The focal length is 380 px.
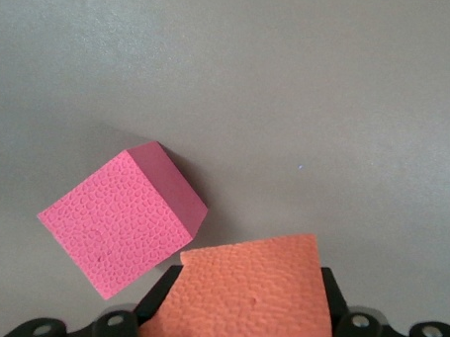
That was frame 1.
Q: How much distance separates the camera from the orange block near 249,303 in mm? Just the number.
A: 115
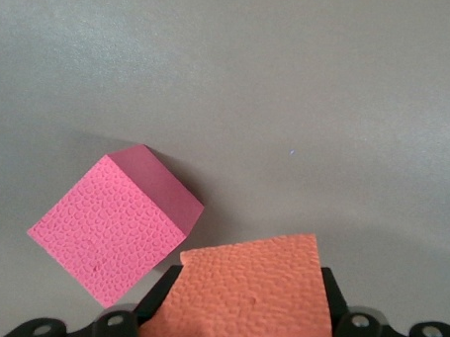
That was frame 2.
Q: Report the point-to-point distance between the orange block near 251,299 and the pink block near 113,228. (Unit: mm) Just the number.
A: 112
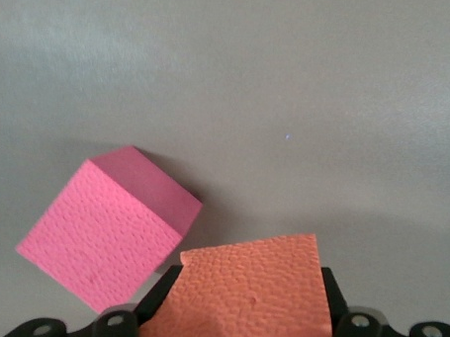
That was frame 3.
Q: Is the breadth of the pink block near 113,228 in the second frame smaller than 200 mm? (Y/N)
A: Y
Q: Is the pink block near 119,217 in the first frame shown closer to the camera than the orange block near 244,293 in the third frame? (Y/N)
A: N
